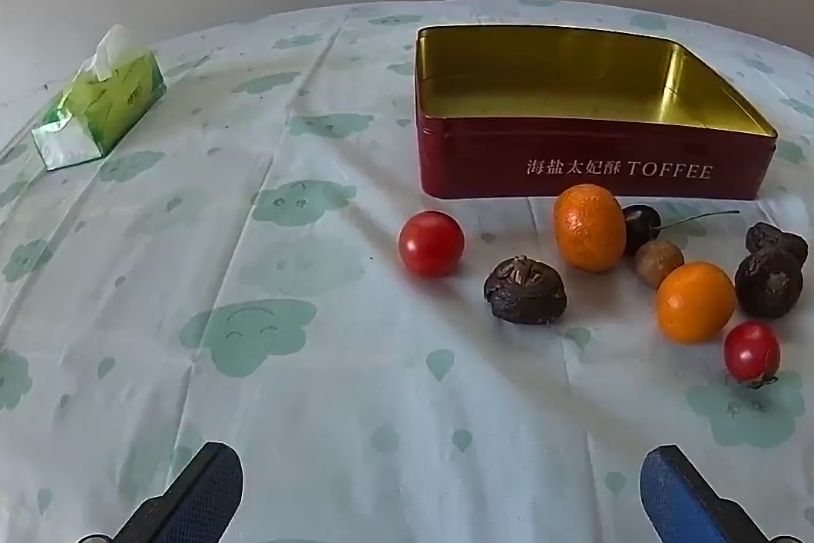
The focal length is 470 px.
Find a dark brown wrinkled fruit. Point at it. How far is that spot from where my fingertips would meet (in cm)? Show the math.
Where the fingertips would meet: at (440, 432), depth ~ 13.1 cm
Dark brown wrinkled fruit: at (524, 289), depth ~ 19.9 cm
Ahead = object depth - fingertip depth = 19.9 - 13.1 = 6.8 cm
Right of the fingertips ~ 3.6 cm
Down from the fingertips ~ -4.3 cm
Total distance = sqrt(ahead**2 + right**2 + down**2) = sqrt(6.8**2 + 3.6**2 + (-4.3)**2) = 8.8 cm
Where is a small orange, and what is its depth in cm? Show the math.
Location: (589, 223)
Opposite edges: (589, 184), (589, 270)
Size in the image = 270 - 184 = 86 px
True size ~ 4.0 cm
Depth = focal length * true size / size in the image = 470 * 4.0 / 86 = 21.9 cm
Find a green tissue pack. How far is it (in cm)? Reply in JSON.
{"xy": [115, 88], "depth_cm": 34.2}
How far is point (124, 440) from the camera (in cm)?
17.3
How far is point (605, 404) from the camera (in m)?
0.181
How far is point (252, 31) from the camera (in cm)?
52.6
